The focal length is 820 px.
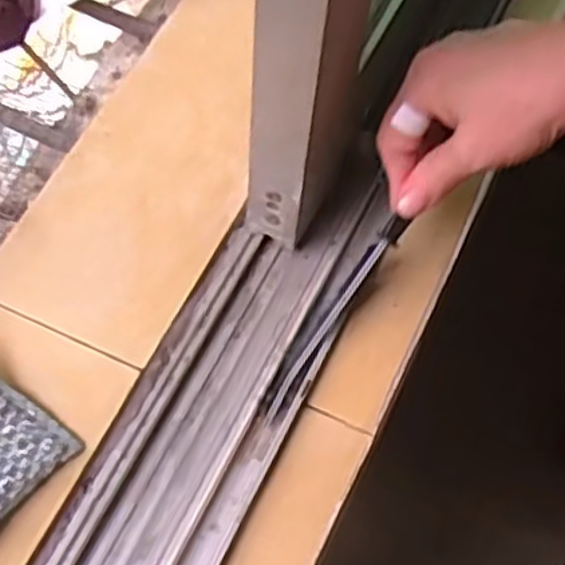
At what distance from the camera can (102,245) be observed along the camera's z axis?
0.48 m

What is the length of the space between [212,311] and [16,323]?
0.11 meters

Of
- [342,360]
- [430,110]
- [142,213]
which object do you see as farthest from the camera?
[142,213]

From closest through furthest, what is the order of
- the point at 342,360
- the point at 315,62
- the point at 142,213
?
the point at 315,62 < the point at 342,360 < the point at 142,213

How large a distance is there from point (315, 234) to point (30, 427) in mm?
203

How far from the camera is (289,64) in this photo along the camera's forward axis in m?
0.37

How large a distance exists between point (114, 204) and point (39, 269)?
6.2cm

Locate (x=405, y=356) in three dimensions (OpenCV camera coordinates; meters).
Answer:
(0.068, 0.042, 0.457)

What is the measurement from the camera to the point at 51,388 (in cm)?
44.0

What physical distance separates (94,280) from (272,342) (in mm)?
108

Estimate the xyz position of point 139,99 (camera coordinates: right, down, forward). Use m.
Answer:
(-0.093, -0.117, 0.542)

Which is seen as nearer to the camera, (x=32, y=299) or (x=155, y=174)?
(x=32, y=299)

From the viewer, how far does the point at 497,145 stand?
39.1 cm

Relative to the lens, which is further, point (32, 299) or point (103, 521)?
point (32, 299)

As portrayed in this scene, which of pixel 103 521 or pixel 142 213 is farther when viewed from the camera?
pixel 142 213

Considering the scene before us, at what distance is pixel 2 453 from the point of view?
407 millimetres

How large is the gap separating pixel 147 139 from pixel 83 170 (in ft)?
0.15

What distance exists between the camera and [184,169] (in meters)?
0.51

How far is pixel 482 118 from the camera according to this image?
38.7 cm

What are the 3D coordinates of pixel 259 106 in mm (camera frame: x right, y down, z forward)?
(-12, -84, 404)

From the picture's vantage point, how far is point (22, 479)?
1.319 feet

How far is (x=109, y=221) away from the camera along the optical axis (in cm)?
49.2

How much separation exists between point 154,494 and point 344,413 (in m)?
0.11
